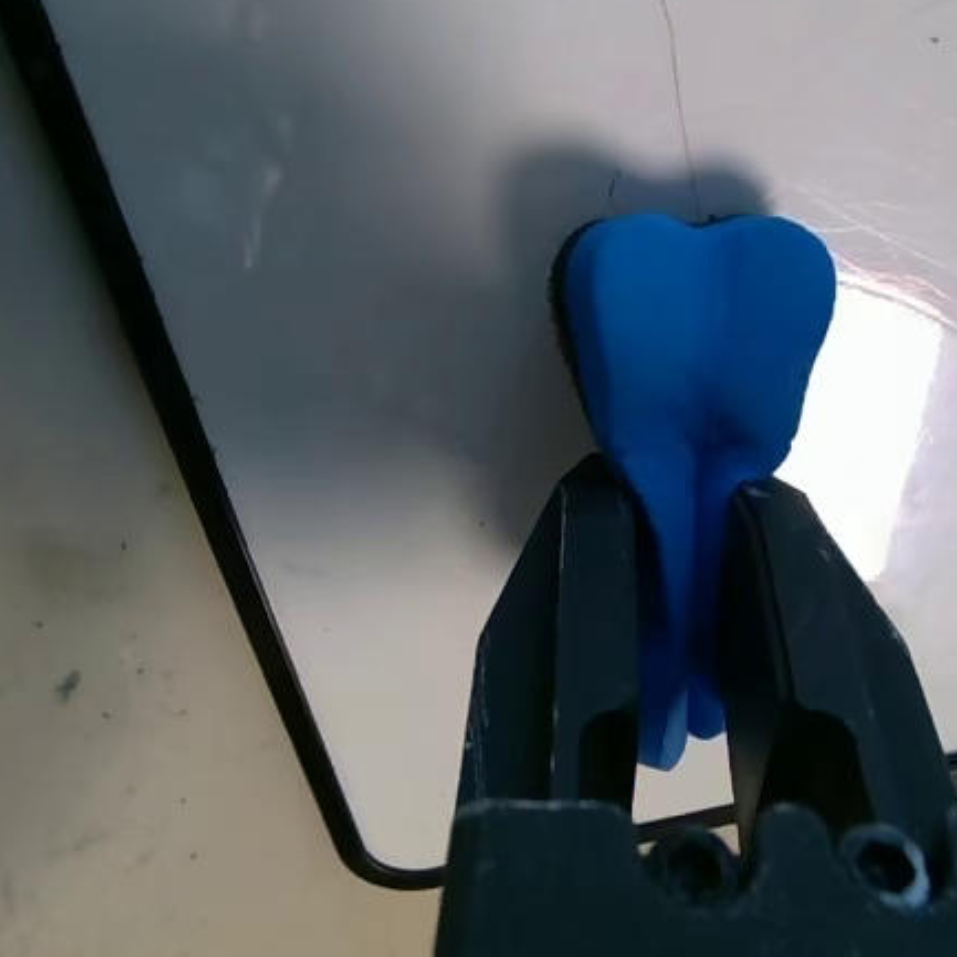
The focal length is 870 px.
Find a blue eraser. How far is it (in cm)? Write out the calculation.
Position in the image: (690, 325)
Edges: (693, 226), (693, 734)
Apparent span = 734 - 226 = 508 px
Physical span: about 6.5 cm
Distance from the camera = focal length * physical span / apparent span = 870 * 6.5 / 508 = 11.1 cm
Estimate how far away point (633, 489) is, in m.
0.11
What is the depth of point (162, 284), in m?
0.11
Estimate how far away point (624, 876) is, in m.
0.06
